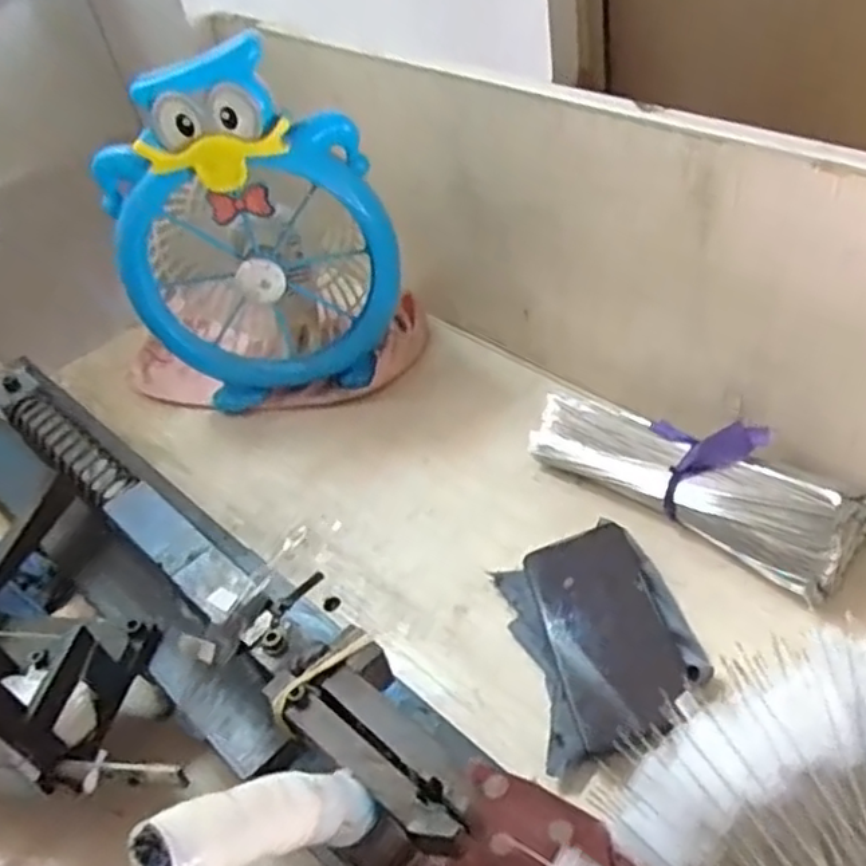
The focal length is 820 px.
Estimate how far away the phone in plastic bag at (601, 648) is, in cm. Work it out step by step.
Edge pixels: (547, 543), (638, 742)
Physical size ≈ 14.6 cm
Size in pixels = √((638 - 547)² + (742 - 543)²) = 219 px
Distance from the camera = focal length · physical size / size in pixels = 820 · 14.6 / 219 = 54.7 cm
